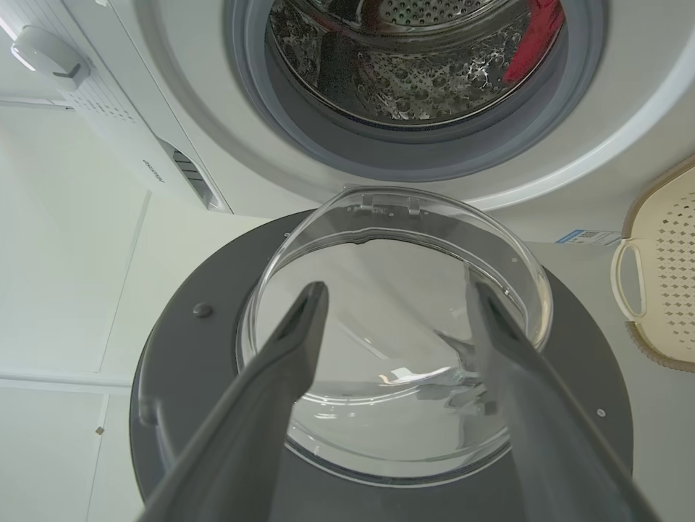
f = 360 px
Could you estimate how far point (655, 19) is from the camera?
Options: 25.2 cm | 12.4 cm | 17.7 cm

25.2 cm

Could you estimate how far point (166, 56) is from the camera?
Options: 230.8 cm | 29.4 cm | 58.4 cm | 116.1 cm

29.4 cm

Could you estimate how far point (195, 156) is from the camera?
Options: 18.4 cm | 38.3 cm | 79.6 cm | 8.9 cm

38.3 cm

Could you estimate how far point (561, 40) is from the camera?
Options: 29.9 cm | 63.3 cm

29.9 cm

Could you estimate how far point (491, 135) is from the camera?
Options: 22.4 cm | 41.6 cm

41.6 cm

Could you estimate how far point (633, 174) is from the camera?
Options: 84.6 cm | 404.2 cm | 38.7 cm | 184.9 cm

38.7 cm

